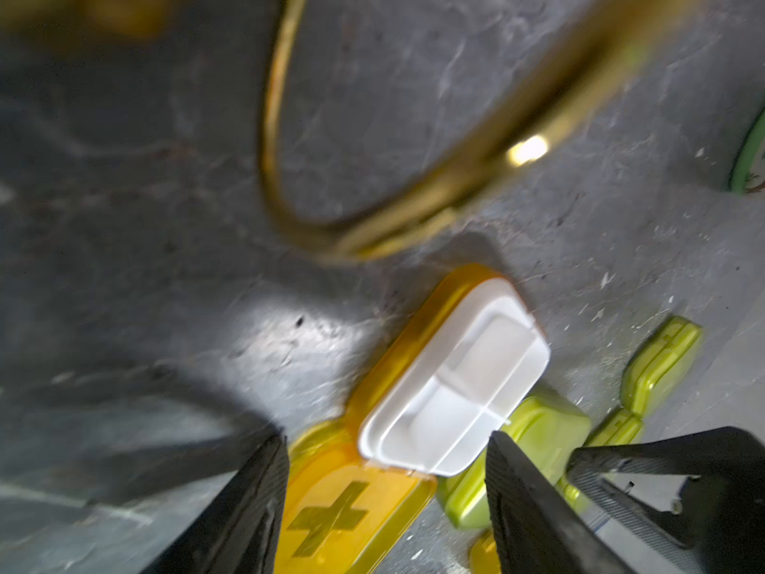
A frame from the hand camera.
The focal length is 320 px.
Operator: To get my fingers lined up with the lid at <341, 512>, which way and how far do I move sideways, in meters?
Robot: 0.016 left
